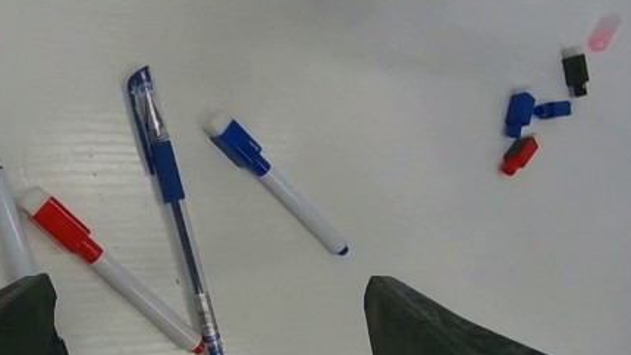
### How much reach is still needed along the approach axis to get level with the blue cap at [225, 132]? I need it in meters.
Approx. 0.136 m.

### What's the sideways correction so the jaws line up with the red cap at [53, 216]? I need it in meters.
0.069 m left, roughly.

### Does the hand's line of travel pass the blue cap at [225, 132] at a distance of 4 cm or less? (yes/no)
no

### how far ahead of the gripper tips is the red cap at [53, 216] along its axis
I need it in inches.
2.9 in.

